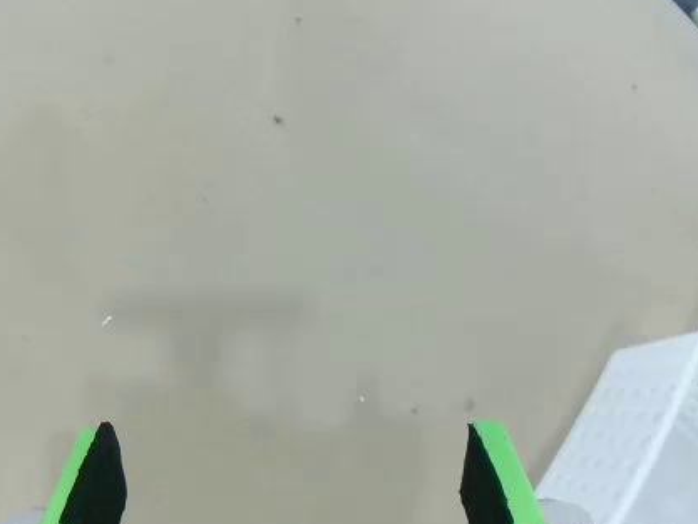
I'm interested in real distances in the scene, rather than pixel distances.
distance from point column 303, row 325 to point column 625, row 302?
6.7 inches
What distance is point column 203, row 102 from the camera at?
10.0 inches
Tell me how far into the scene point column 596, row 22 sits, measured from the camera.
12.7 inches
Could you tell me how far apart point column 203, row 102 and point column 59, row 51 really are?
2.8 inches
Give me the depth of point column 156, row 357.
9.2 inches
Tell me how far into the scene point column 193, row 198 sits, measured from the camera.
9.7 inches
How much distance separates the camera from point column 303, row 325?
9.9 inches
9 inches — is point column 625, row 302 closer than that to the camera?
No
